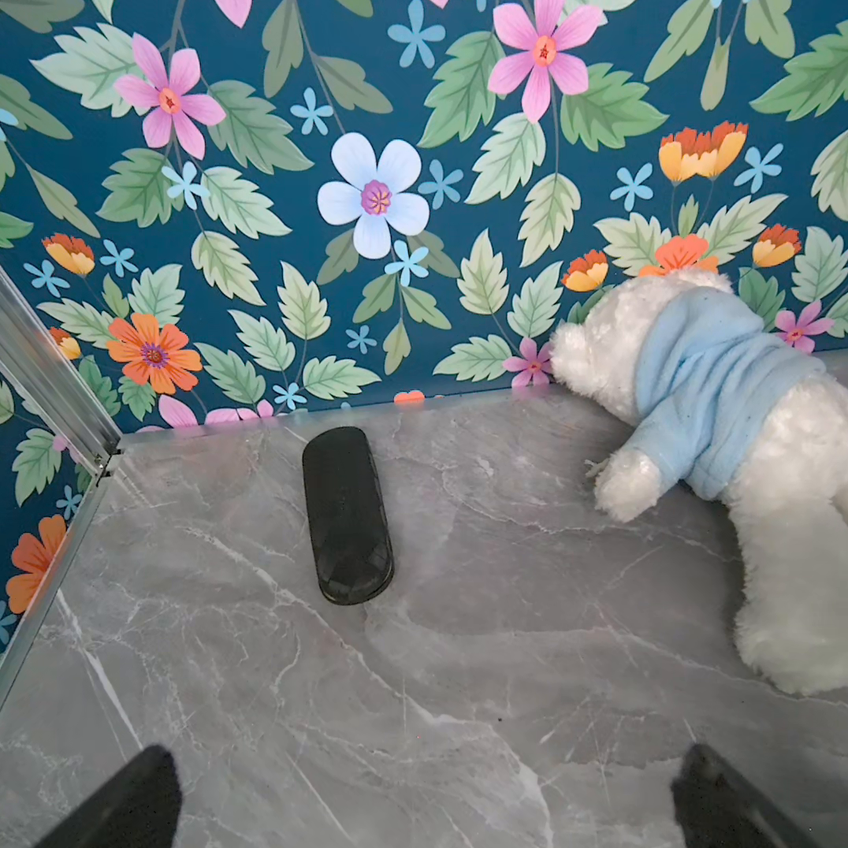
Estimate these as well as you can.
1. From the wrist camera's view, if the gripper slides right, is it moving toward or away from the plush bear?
toward
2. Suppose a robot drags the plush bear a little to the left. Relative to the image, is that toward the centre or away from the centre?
toward the centre
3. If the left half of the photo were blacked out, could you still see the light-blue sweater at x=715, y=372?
yes
